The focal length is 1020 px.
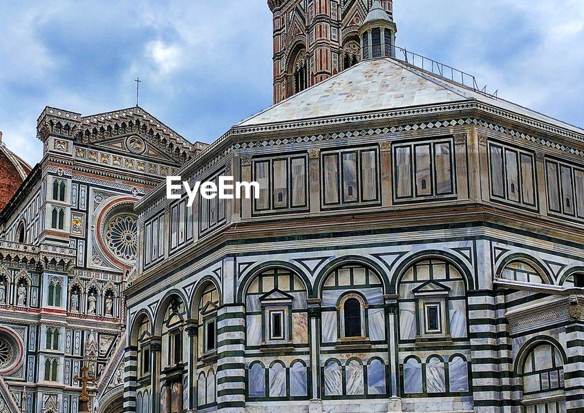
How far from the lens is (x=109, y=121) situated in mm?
63028

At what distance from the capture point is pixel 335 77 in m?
38.4

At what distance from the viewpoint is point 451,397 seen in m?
28.9

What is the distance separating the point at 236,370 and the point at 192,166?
8.52m

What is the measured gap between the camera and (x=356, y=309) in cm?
3028

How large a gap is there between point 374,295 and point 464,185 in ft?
14.1

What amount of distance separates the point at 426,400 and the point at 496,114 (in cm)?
910

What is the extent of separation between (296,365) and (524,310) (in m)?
6.77

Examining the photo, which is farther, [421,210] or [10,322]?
[10,322]

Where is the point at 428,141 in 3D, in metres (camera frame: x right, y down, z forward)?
(4.22, -2.01, 31.54)

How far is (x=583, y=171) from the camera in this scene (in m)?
33.3

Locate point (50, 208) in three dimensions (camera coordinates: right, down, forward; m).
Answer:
(-14.17, 0.10, 59.87)

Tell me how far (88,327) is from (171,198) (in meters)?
23.7

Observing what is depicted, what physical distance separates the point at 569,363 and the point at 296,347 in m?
7.90

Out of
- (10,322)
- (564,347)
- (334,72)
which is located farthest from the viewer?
(334,72)

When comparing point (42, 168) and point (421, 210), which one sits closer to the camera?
point (421, 210)

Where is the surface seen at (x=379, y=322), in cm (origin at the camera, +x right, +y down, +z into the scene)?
(256, 339, 2989)

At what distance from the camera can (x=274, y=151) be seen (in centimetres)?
3269

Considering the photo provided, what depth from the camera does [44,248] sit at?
58160mm

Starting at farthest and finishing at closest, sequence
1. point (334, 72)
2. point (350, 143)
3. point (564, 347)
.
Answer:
1. point (334, 72)
2. point (350, 143)
3. point (564, 347)

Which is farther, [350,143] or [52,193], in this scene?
[52,193]

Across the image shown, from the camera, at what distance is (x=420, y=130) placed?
31.7 meters

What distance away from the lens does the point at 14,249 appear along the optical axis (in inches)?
2240
